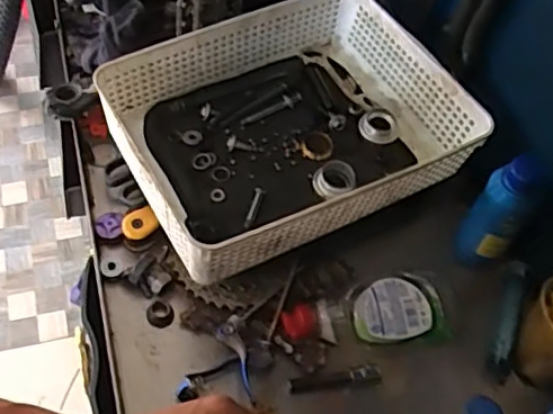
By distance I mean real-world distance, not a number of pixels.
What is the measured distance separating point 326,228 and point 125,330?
0.215m

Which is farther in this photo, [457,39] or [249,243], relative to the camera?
[457,39]

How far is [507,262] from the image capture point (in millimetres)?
692

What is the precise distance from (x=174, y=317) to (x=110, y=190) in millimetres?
161

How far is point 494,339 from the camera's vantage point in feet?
2.160

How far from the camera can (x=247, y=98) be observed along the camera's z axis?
2.360ft

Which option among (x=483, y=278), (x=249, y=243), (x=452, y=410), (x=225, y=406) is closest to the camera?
(x=225, y=406)

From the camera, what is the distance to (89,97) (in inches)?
28.12

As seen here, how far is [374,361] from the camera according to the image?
639mm

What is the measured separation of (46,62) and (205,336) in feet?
1.975

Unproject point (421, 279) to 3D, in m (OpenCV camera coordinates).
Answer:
(0.134, 0.067, 0.640)

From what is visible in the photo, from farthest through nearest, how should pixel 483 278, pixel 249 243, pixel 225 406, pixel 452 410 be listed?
pixel 483 278, pixel 452 410, pixel 249 243, pixel 225 406

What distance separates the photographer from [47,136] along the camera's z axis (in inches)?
68.84

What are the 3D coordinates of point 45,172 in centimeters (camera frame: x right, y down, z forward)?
(-62.5, -9.2, 168.9)

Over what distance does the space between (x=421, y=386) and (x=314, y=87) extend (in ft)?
1.082

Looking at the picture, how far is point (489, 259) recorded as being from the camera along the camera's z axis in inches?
27.27

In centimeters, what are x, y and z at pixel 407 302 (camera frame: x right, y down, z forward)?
(11.7, 8.6, 62.6)

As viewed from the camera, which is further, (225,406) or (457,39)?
(457,39)

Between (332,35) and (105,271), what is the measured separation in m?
0.389

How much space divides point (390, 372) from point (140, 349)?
9.24 inches

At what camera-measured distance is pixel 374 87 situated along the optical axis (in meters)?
0.755

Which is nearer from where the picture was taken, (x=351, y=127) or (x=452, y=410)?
(x=452, y=410)

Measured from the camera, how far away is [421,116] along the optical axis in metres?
0.723
